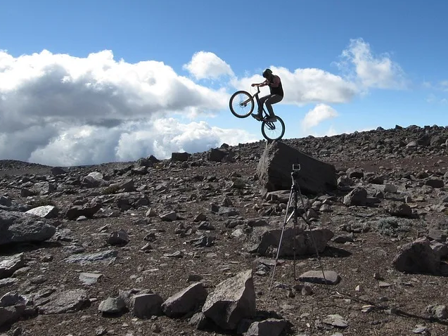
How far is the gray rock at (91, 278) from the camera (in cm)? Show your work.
Edges: (78, 276), (100, 277)
Physical size ≈ 37.9 cm
Size in pixels = sqrt((100 - 78)^2 + (277 - 276)^2) = 22 px
Focal length ≈ 470 px
Depth = focal length * physical size / size in pixels = 470 * 37.9 / 22 = 809.7 cm
